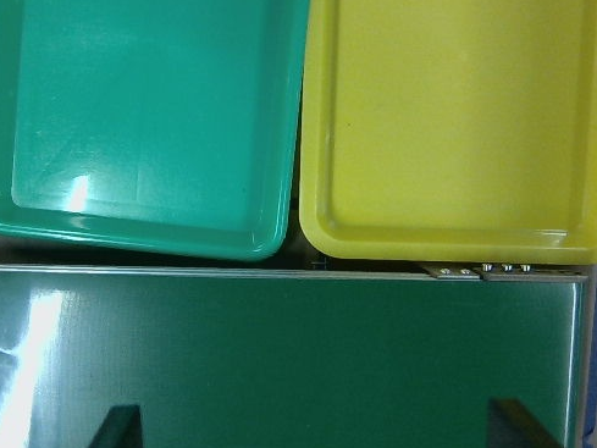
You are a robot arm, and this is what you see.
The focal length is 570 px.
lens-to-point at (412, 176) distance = 47.9 centimetres
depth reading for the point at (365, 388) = 42.5 centimetres
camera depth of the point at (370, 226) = 48.1 centimetres
